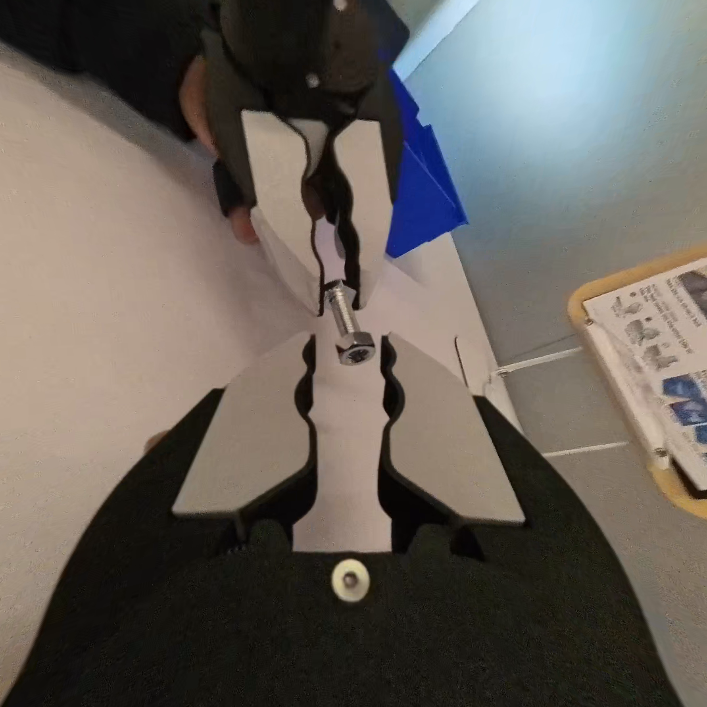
Operator: Is it the case that point (654, 43) is closer to the camera than point (362, 223)?
Robot: nope
Operator: Depth check: which is nearer the camera, point (592, 649) or point (654, 605)?
Robot: point (592, 649)
Operator: Distance of point (531, 428) from the lens (inches)?
Robot: 22.1 inches
Operator: Which of point (40, 454) and point (310, 206) is at the greater distance from the camera?
Robot: point (310, 206)
Operator: Distance between point (592, 649) and point (654, 43) please
Give it in inches.
Robot: 38.4 inches
Operator: Quick check: how far is point (531, 428) from point (362, 223) (inches)?
Robot: 21.3 inches
